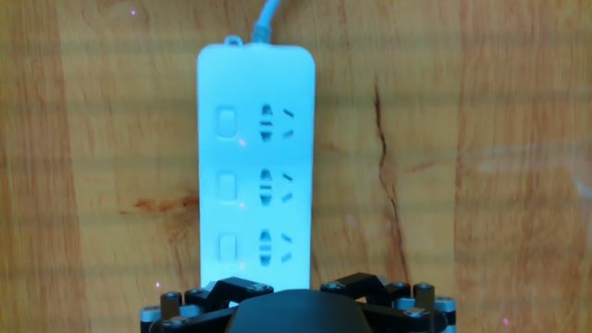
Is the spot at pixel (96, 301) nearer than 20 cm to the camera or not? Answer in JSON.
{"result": false}
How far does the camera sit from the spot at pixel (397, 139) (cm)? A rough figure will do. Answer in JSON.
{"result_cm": 30}
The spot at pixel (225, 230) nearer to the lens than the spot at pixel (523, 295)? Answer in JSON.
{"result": true}
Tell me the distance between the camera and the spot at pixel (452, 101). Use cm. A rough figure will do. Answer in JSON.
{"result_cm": 30}
